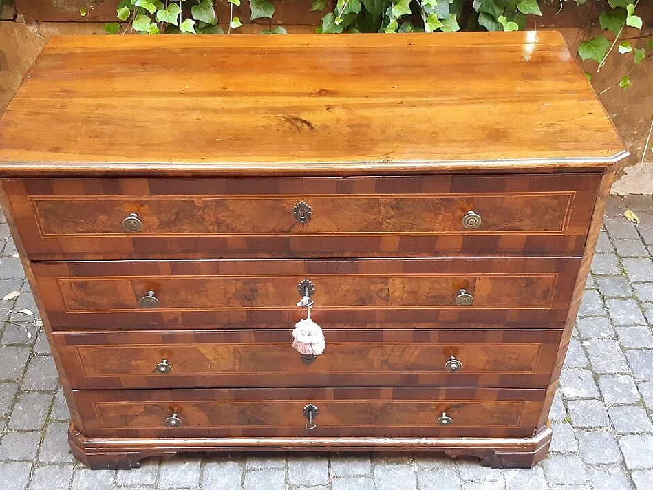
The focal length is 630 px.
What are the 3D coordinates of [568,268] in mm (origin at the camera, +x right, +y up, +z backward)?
(650, -64, -1730)

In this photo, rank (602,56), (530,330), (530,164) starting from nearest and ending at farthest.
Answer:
(530,164), (530,330), (602,56)

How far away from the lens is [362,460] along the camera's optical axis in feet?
7.71

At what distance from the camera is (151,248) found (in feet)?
5.45

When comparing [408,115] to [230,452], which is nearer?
[408,115]

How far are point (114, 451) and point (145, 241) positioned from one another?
100 cm

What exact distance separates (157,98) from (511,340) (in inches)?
49.3

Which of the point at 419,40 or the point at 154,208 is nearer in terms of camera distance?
the point at 154,208

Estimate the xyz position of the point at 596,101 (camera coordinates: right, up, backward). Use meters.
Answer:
(0.72, 0.38, -1.72)

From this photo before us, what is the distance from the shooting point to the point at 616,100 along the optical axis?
328cm

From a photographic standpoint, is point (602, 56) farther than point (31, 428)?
Yes

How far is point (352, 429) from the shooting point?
2225mm

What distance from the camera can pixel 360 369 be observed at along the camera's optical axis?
6.65ft

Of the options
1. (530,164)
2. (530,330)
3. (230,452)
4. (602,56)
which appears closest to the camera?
(530,164)

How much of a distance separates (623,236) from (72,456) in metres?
2.82

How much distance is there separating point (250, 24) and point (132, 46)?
1.15 metres

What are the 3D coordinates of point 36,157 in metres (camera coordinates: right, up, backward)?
(-0.69, 0.21, -1.49)

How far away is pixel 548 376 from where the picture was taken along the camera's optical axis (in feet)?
6.68

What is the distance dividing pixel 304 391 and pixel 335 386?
10 centimetres

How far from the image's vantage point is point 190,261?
1698 mm

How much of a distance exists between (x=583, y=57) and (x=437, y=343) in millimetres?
1787

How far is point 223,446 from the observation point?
2240mm

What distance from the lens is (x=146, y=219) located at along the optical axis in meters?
1.60
